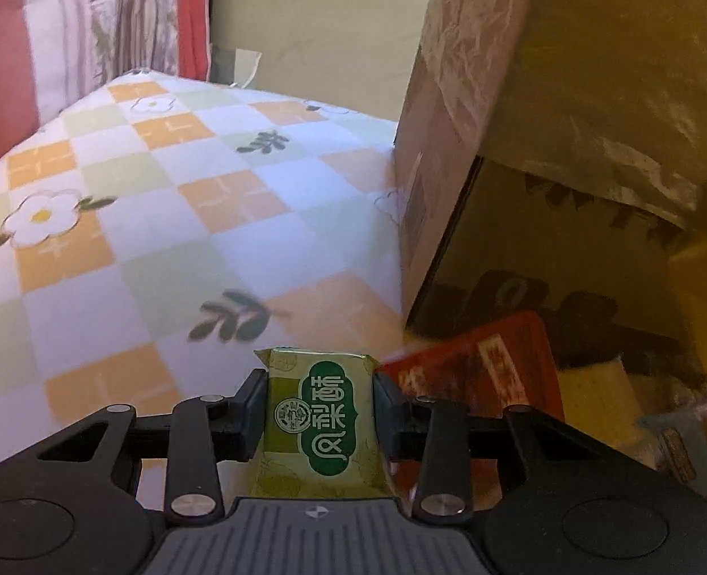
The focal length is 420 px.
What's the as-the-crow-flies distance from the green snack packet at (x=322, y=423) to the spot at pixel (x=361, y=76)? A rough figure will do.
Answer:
Close to 130 cm.
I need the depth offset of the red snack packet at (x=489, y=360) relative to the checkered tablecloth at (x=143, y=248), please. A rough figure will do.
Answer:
Around -4 cm, I think.
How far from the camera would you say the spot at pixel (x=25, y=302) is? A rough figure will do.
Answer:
The depth is 16 cm.
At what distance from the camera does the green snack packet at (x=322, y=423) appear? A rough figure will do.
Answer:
That's 12 cm.
